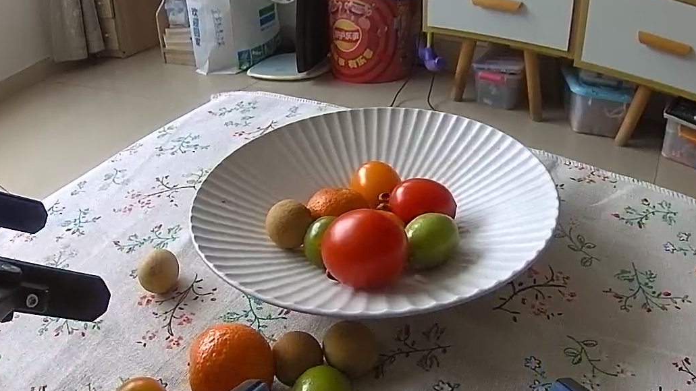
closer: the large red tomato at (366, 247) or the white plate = large red tomato
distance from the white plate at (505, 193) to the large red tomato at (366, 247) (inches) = 4
